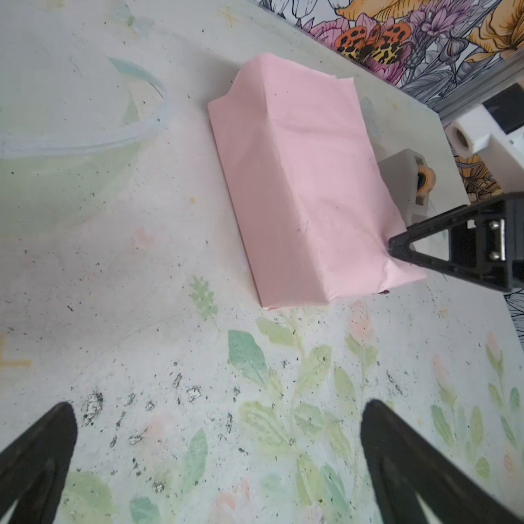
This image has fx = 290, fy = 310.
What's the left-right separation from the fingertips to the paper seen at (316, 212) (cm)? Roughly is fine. Best guess: 8 centimetres right.
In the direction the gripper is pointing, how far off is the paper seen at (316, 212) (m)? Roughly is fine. Roughly 0.17 metres.
